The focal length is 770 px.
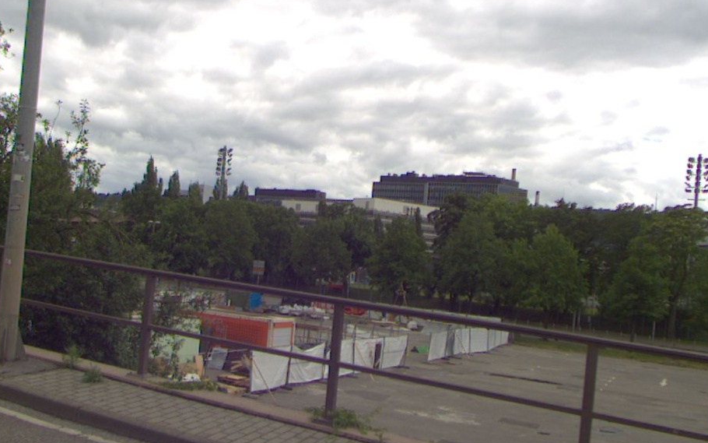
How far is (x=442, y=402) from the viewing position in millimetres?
35440

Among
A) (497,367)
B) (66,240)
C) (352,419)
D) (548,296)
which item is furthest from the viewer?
(548,296)

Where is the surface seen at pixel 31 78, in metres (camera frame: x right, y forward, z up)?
(-3.11, 7.23, 1.32)

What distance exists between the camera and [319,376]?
37.2 metres

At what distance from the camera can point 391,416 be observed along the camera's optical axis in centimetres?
3057

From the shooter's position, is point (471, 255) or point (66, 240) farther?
point (471, 255)

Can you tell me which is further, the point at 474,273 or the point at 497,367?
the point at 474,273

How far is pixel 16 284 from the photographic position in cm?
713

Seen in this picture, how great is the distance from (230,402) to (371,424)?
5586 mm

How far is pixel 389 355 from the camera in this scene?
44600mm

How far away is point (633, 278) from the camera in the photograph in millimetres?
75025

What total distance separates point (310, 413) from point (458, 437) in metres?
5.62

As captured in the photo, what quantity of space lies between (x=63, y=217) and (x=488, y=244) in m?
72.4

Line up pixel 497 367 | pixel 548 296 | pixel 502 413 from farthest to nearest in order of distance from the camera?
pixel 548 296, pixel 497 367, pixel 502 413

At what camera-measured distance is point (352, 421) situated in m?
28.5

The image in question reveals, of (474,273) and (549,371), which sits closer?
(549,371)

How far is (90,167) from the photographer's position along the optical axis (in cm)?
997

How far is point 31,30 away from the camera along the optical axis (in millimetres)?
7264

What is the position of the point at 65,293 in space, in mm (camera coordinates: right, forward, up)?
(-4199, 10805, -1000)

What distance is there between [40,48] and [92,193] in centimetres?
300

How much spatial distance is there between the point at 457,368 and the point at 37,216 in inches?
1661

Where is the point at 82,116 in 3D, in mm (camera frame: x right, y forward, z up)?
(-4529, 12494, 1679)

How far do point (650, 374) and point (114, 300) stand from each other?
53.6m
